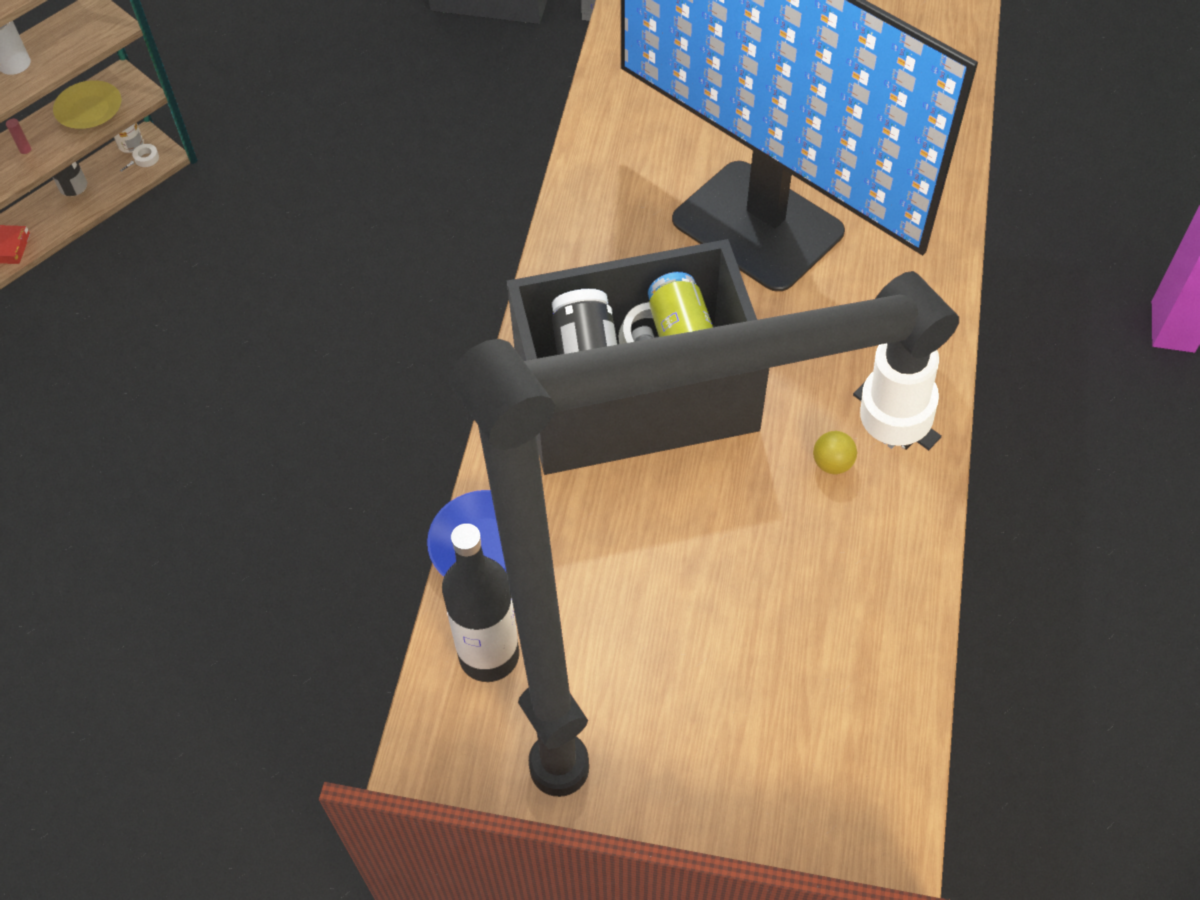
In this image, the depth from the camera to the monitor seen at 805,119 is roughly 1.88 meters.
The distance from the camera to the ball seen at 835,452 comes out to 1.84 meters.
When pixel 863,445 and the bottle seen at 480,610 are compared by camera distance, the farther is pixel 863,445.
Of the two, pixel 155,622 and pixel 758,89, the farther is pixel 155,622.
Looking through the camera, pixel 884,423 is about 1.39 meters away.
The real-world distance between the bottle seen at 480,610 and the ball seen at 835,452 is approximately 0.54 meters.
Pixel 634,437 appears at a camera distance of 1.87 meters.
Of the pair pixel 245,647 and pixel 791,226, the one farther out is pixel 245,647.
